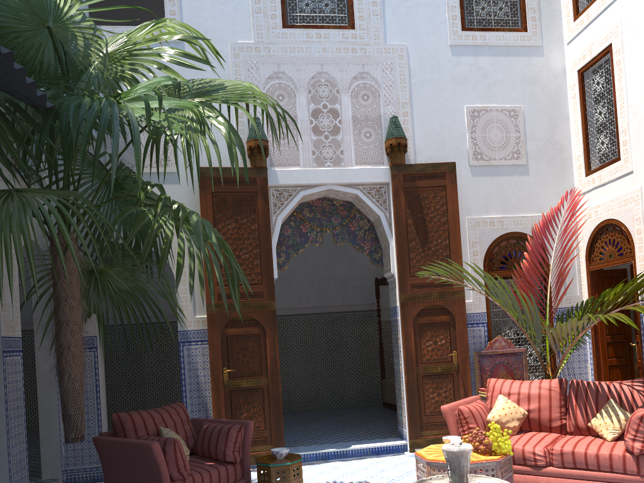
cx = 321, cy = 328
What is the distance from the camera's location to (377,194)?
16.0 feet

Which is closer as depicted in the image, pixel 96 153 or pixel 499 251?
pixel 96 153

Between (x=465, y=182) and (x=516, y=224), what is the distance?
604 millimetres

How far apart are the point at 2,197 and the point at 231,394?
248 cm

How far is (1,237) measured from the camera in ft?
7.40

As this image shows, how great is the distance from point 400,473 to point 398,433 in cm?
122

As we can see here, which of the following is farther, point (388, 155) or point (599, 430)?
point (388, 155)

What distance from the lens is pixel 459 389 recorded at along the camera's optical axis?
481cm

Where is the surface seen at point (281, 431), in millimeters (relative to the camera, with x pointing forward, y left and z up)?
(4607, 339, -863)

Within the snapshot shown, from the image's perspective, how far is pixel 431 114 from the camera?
496 cm

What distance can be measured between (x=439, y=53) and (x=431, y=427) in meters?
3.36

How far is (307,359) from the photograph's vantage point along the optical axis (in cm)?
751

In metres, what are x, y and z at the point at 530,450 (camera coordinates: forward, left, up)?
(3.37, -1.27, -0.75)

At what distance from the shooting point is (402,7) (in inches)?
195

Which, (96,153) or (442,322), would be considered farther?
(442,322)

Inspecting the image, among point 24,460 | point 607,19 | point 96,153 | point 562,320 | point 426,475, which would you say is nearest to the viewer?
point 96,153

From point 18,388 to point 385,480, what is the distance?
8.43 feet

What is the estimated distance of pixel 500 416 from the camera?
365cm

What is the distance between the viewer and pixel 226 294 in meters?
4.55

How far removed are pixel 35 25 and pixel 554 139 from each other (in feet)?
14.1

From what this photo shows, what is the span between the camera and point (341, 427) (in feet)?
19.5

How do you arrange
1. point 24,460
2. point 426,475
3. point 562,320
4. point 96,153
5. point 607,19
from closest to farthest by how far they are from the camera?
point 96,153, point 426,475, point 24,460, point 562,320, point 607,19

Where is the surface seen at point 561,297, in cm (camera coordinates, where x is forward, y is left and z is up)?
(385, -168, 22)
